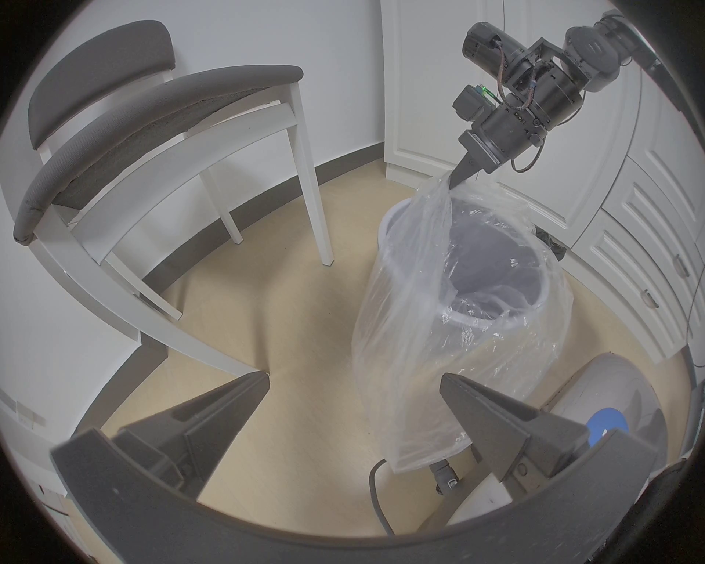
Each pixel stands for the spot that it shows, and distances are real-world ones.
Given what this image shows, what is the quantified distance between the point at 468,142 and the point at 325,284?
0.412 metres

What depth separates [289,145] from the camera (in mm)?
616

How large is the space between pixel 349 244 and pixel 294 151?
32.3 centimetres

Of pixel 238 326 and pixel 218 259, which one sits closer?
pixel 238 326

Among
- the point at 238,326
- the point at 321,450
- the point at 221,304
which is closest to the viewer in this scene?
the point at 321,450

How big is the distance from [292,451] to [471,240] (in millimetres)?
481

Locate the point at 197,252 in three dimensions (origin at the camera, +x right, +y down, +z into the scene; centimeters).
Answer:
(-55.6, -11.2, 56.4)

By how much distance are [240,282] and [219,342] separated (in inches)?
7.25

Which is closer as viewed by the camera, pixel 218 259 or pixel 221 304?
pixel 221 304

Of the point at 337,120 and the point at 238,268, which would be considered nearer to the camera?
the point at 238,268

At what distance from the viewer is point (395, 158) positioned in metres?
0.703

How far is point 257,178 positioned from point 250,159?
0.075 metres

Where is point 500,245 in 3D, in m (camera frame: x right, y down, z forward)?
(0.223, -0.057, 0.239)

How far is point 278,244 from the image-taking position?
59.4cm

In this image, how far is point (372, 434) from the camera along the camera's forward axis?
0.283 metres

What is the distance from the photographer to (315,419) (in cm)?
30.3

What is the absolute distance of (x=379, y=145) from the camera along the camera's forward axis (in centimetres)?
94.4

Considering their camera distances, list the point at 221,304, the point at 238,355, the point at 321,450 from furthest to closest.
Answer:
the point at 221,304 > the point at 238,355 > the point at 321,450

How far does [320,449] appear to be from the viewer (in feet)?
0.883

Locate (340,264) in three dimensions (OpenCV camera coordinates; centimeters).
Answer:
(-3.2, -5.2, 52.3)

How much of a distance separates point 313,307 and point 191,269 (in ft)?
1.695

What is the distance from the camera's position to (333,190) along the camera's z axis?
786 mm

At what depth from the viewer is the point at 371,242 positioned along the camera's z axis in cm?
56.9
